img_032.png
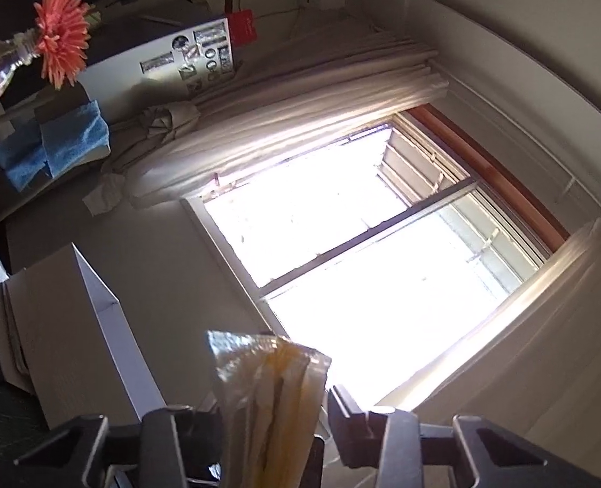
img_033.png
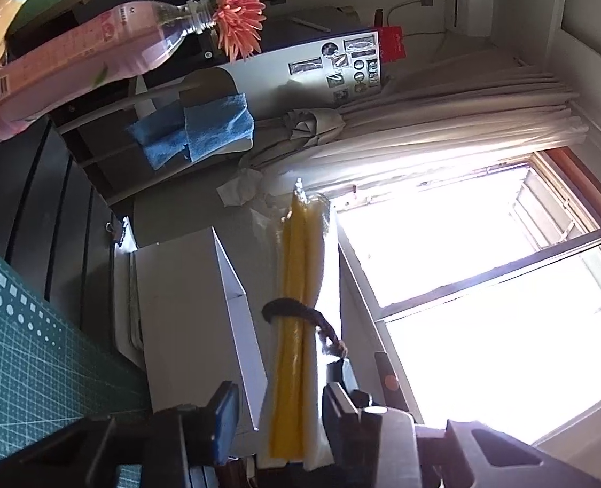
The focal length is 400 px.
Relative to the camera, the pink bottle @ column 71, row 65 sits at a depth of twenty-four centimetres.
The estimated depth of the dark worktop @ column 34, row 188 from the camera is thirty-two centimetres.
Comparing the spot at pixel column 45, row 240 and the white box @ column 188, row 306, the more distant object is the white box @ column 188, row 306.
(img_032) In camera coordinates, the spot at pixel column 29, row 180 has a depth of one hundred five centimetres.
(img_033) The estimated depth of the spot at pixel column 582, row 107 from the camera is one hundred seventy-four centimetres.
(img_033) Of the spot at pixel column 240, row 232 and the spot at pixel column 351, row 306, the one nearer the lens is the spot at pixel column 351, row 306.
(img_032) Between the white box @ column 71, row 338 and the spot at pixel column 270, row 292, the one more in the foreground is the white box @ column 71, row 338.
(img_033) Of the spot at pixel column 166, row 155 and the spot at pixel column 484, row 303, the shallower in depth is the spot at pixel column 166, row 155.
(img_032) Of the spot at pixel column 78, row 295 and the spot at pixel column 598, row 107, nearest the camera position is the spot at pixel column 78, row 295.
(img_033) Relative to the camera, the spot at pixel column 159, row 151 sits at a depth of one hundred eighteen centimetres.
